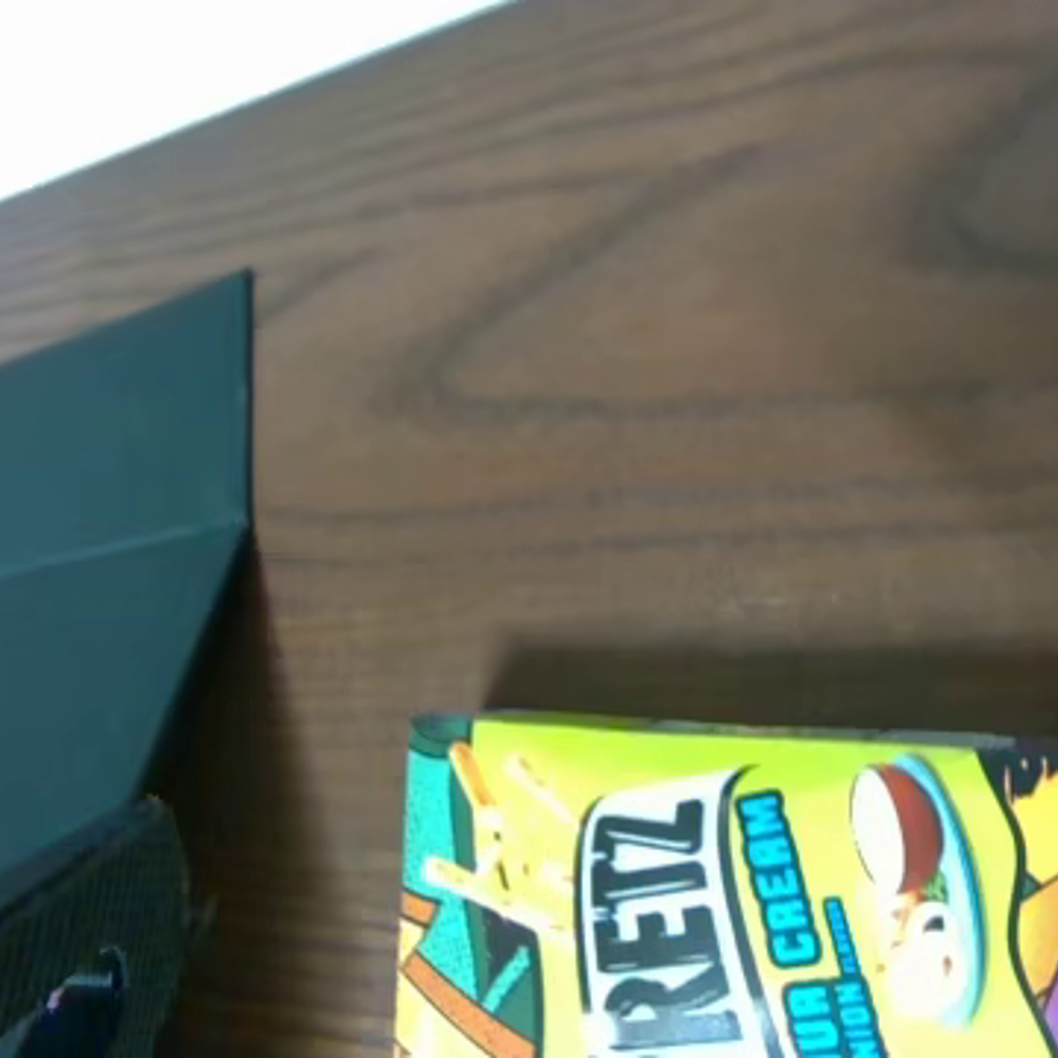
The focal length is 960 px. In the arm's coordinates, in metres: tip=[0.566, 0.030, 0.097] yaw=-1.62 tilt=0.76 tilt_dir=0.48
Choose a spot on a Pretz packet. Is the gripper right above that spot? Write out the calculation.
Pretz packet: pixel (697, 891)
Spot straight below the gripper: (824, 815)
Offset right in the picture ≈ -0.023 m
Offset up in the picture ≈ -0.014 m
Picture right, in the arm's axes = (cos(yaw), sin(yaw)) = (cos(-1.62), sin(-1.62)) = (-0.049, -0.999)
Picture up, in the arm's axes = (-sin(yaw), cos(yaw)) = (0.999, -0.049)
Move = offset right × picture right + offset up × picture up = -0.023 × (-0.049, -0.999) + (-0.014) × (0.999, -0.049) = (-0.013, 0.024) m
New position = tip + move = (0.566, 0.030) + (-0.013, 0.024) = (0.553, 0.054) m
Length of the move = √((-0.013)² + 0.024²) = 0.027 m
Lined up (within 0.02 m)? 0.027 ≥ 0.02, so no
